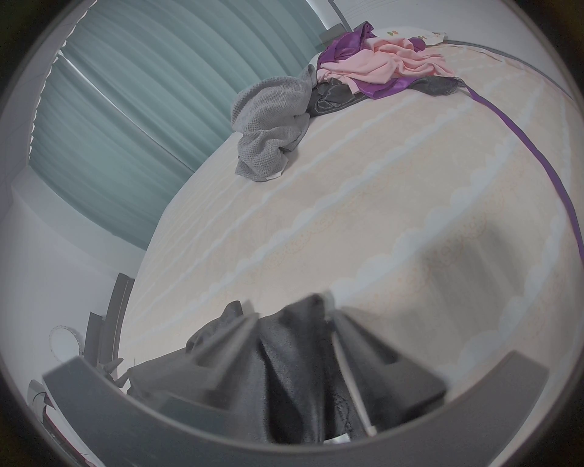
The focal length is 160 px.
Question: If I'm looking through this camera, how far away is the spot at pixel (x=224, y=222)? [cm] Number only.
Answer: 24.8

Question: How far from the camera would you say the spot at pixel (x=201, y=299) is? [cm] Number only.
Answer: 18.5

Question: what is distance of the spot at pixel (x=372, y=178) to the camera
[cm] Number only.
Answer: 12.9

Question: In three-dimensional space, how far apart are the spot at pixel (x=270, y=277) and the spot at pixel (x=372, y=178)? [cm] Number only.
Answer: 12.9

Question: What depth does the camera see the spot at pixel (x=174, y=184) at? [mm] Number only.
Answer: 1340

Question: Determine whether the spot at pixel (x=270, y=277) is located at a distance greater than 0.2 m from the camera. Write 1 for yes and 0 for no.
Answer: 0

